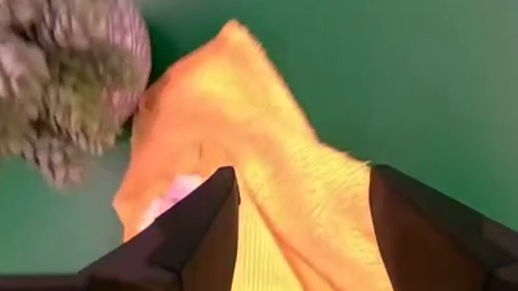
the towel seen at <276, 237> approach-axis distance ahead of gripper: 5.3cm
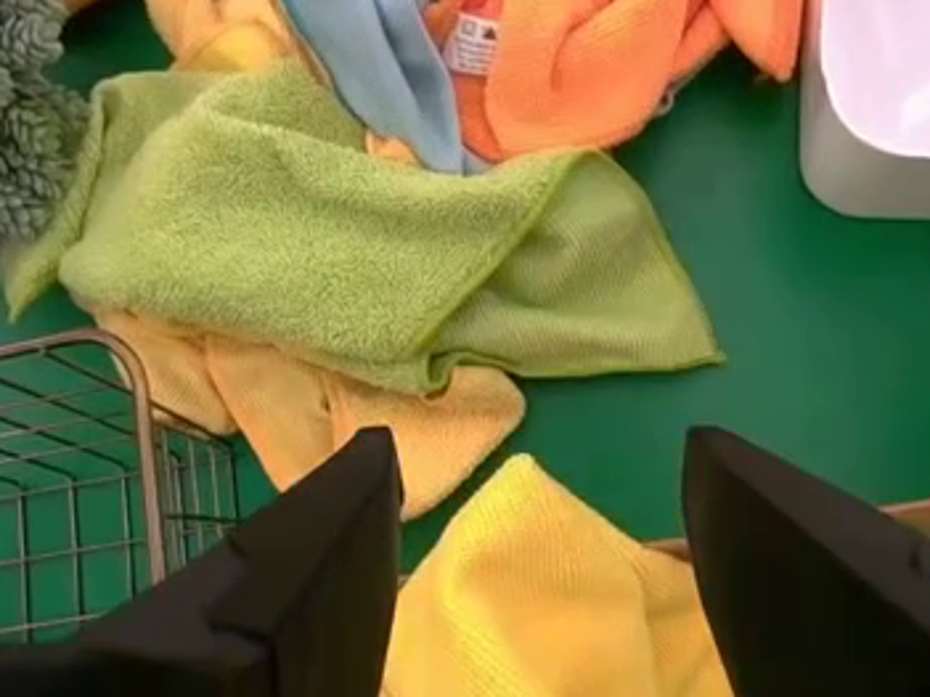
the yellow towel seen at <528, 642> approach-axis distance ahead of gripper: 8.7cm
